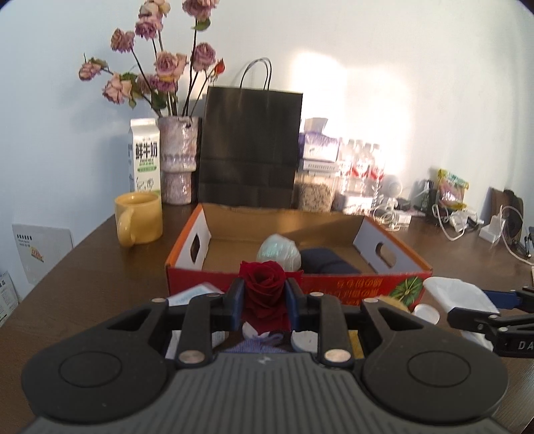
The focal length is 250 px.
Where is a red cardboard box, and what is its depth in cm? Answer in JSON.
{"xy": [360, 284], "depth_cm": 25.7}
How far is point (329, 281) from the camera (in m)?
0.252
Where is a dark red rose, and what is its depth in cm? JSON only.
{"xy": [265, 287], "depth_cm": 14.1}
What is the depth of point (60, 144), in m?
0.634
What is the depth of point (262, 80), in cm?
64.9
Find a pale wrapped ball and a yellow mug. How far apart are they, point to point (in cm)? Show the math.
Pale wrapped ball: at (279, 252), depth: about 33.8 cm
Yellow mug: at (139, 219), depth: about 39.8 cm
Offset in the image plane: about 24.4 cm
Depth offset = 39.8 - 33.8 = 6.0 cm
Total distance = sqrt(offset in the image plane^2 + depth offset^2) = sqrt(24.4^2 + 6.0^2) = 25.1 cm
